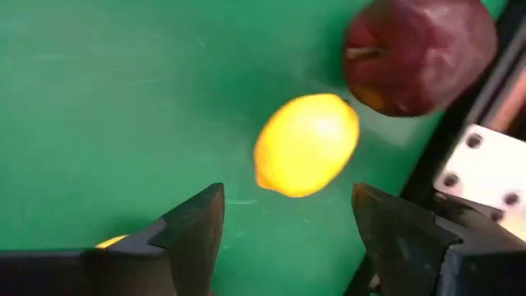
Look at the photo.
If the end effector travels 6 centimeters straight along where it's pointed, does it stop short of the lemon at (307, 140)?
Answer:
No
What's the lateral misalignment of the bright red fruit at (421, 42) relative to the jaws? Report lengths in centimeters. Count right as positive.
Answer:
+5.7
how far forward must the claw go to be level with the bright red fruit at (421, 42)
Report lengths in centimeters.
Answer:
3.1
